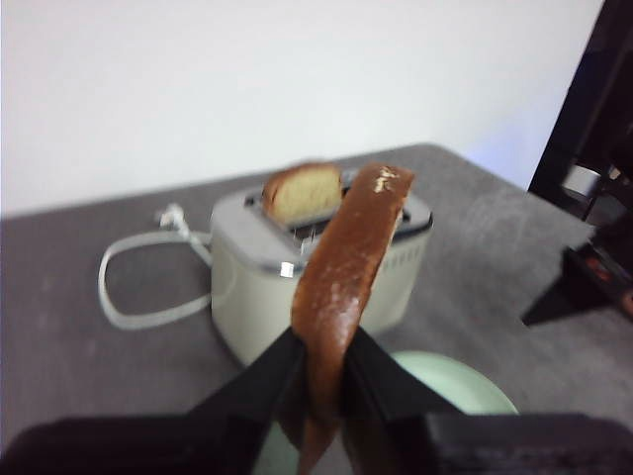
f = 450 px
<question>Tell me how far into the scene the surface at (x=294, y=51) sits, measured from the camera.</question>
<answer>Roughly 86.8 centimeters from the viewpoint.</answer>
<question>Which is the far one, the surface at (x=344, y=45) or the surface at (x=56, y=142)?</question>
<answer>The surface at (x=344, y=45), it's more distant.</answer>
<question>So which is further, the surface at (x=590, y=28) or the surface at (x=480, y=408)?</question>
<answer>The farther one is the surface at (x=590, y=28).</answer>
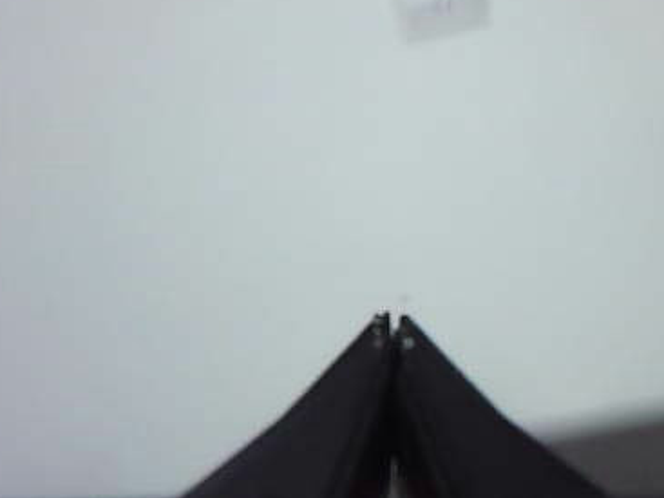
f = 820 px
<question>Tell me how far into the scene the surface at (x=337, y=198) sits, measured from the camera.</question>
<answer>Roughly 82.9 centimeters from the viewpoint.</answer>
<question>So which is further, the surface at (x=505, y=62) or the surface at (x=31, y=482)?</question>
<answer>The farther one is the surface at (x=31, y=482).</answer>
